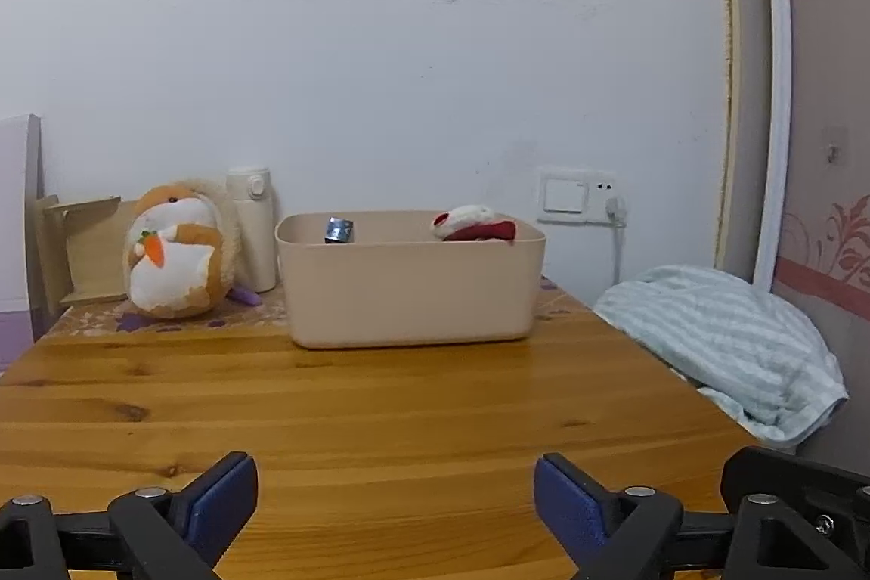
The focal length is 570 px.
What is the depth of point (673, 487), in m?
0.366
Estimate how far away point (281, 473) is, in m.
0.392
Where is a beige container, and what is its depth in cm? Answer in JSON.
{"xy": [410, 294], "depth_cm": 57.8}
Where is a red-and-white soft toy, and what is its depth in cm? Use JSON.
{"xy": [475, 226], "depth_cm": 59.1}
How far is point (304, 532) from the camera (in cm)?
33.3
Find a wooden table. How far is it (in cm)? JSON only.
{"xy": [369, 423], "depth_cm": 46.4}
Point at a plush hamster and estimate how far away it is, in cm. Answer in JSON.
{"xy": [176, 260], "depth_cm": 64.0}
